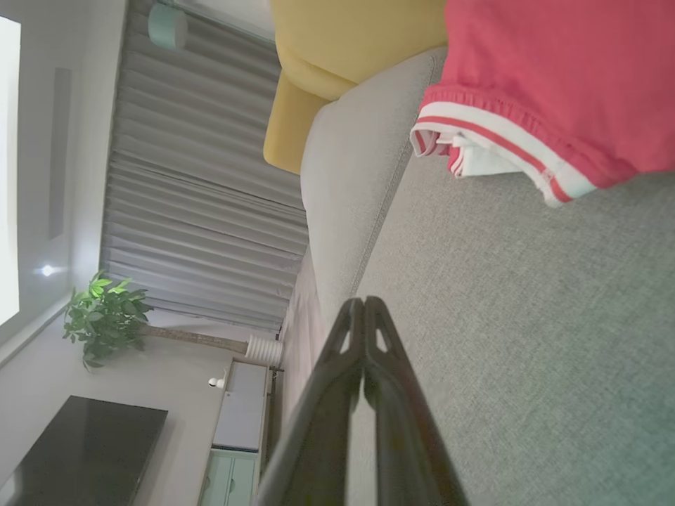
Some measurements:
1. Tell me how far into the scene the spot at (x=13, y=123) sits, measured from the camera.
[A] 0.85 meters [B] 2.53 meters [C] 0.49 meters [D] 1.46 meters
[B]
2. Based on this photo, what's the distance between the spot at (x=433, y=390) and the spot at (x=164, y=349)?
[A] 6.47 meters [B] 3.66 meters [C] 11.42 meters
[B]
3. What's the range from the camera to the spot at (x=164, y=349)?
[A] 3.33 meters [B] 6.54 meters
[A]
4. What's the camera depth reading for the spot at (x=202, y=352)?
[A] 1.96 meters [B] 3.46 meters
[B]
